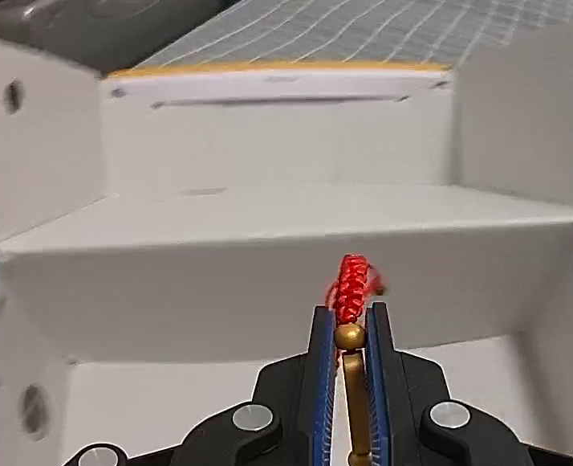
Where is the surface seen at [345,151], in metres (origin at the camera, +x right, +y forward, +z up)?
(0.055, 0.454, 0.076)

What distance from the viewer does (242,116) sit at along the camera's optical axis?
0.445 meters

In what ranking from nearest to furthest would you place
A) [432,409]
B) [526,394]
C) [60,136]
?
[432,409] → [526,394] → [60,136]

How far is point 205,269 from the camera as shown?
250 mm

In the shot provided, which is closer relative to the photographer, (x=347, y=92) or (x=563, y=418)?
(x=563, y=418)

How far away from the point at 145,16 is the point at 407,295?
25.81 inches

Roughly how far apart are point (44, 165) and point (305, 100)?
0.795 feet

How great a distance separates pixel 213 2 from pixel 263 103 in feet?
1.718

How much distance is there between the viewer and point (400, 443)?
7.5 cm

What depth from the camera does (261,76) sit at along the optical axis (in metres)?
0.438

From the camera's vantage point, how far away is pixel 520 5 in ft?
2.692

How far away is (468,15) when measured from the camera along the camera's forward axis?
807 millimetres

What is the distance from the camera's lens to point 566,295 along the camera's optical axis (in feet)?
0.857

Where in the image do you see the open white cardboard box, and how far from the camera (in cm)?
(271, 290), 26.5 cm

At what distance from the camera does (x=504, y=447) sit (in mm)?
67

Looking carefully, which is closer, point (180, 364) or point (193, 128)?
point (180, 364)

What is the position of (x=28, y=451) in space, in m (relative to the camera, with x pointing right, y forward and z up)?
(-0.153, 0.239, -0.126)

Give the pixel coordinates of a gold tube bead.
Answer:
[353, 402]

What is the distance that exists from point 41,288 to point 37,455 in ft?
0.331
